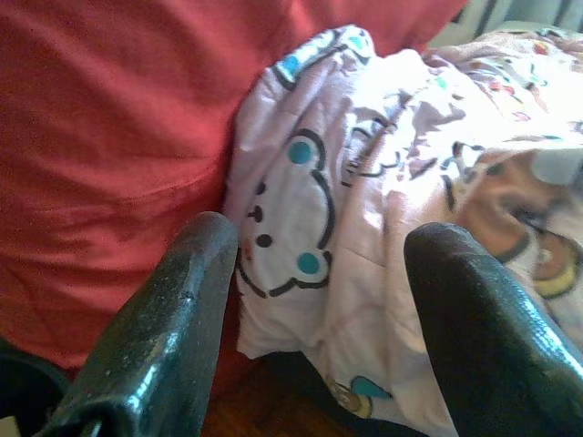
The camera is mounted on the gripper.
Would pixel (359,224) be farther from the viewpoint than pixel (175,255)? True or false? True.
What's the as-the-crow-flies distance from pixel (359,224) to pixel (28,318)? Approx. 34.0 cm.
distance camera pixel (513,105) Approx. 64.2 cm.
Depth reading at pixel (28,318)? Approx. 35.7 cm.
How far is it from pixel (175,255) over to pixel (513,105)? Approx. 73.7 cm.
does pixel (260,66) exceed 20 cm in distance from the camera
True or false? True.
